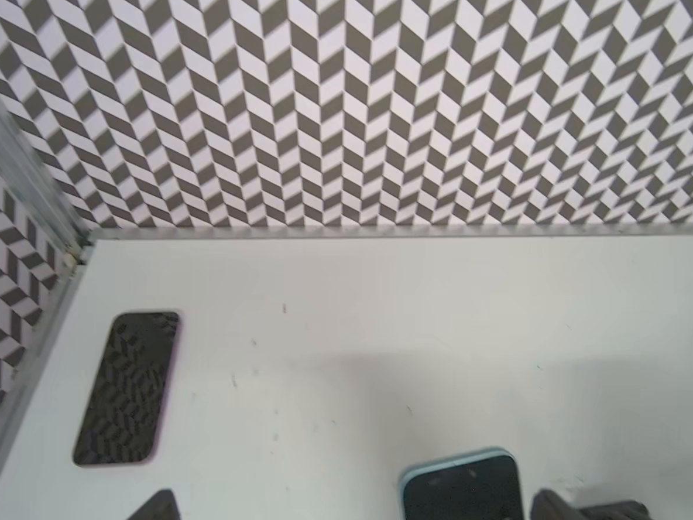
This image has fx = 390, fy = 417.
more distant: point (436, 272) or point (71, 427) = point (436, 272)
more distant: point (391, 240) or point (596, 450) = point (391, 240)
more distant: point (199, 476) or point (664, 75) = point (664, 75)
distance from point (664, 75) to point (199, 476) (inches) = 23
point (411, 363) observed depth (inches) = 16
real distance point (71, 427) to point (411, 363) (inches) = 13
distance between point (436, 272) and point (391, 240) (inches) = 3
